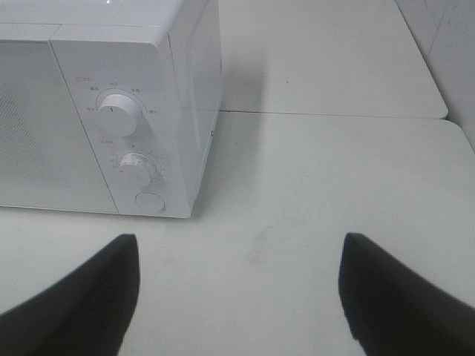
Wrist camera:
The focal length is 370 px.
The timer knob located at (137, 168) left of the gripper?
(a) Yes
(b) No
a
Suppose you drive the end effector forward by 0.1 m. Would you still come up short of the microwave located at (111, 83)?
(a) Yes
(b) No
a
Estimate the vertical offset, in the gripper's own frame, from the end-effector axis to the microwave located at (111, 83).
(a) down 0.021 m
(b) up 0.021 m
b
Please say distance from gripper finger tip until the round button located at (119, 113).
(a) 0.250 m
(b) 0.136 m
a
